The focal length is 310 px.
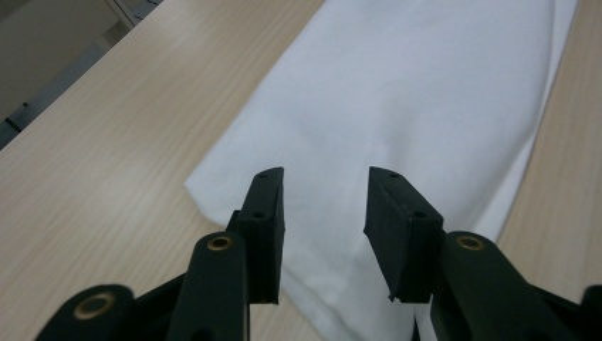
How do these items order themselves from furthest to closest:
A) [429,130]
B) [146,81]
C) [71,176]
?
1. [146,81]
2. [71,176]
3. [429,130]

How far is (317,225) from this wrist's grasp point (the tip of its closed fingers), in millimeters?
45

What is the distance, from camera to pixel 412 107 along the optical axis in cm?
17.0

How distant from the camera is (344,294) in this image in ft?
0.440

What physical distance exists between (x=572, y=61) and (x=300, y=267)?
0.564 ft

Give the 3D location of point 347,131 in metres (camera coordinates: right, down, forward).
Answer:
(0.026, -0.022, 0.176)

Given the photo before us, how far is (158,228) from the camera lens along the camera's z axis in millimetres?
187

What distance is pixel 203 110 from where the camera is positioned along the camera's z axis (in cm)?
22.9

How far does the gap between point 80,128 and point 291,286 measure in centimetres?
24.6

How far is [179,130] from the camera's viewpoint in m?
0.226

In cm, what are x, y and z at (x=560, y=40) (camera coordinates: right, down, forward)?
(13.9, -7.0, 16.4)

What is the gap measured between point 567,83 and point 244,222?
17.2 cm

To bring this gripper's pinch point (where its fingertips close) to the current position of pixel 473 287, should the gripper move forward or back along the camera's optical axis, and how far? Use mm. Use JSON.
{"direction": "back", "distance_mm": 56}

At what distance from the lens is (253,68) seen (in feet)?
0.768

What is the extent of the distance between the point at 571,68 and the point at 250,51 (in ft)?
0.668

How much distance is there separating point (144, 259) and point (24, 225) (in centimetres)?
12.6

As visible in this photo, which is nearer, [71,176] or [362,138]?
[362,138]

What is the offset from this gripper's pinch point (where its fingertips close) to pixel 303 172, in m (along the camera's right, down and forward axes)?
(-0.008, -0.006, 0.059)

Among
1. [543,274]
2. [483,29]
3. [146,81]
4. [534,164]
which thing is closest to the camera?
[543,274]

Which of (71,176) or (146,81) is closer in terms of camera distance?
(71,176)

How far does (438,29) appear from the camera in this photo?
19.5 cm

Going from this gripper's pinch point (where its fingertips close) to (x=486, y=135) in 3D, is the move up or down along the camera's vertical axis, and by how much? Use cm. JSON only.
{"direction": "up", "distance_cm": 2.5}

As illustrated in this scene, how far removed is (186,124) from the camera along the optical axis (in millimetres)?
227

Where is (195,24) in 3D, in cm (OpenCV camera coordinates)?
(-10.2, -14.0, 29.5)

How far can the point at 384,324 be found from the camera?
11.9cm

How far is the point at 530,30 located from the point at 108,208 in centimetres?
28.4
